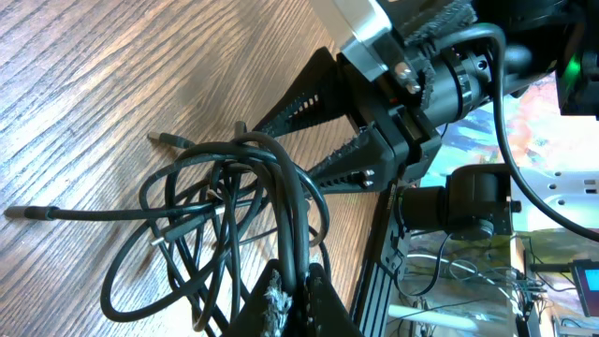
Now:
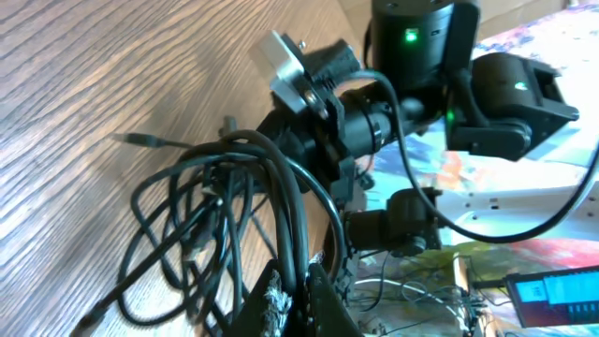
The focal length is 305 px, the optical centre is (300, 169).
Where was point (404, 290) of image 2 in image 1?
[452, 268]
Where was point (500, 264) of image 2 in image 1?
[565, 248]
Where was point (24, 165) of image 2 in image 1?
[59, 133]
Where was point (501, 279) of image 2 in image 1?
[565, 264]
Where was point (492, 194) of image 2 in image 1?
[585, 174]
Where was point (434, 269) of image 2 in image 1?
[486, 248]
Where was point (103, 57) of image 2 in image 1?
[136, 13]
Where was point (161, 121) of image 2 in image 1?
[200, 86]
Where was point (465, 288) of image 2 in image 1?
[522, 271]
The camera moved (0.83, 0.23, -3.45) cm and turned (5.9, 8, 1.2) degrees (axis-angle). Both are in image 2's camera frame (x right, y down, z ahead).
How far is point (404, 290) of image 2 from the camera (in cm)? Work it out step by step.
Same point in image 1: (452, 268)
Lens distortion: small
Without the rotation = (452, 268) rotated by (-5.9, -8, -1.2) degrees = (409, 294)
Disparity in x = 409 - 404 = 5 px, too small to triangulate
Estimated depth: about 135.8 cm
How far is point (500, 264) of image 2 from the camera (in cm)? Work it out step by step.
Same point in image 1: (565, 248)
Lens distortion: small
Without the rotation = (565, 248) rotated by (-5.9, -8, -1.2) degrees = (506, 268)
Disparity in x = 506 - 500 = 6 px, too small to triangulate
Estimated depth: about 144.0 cm
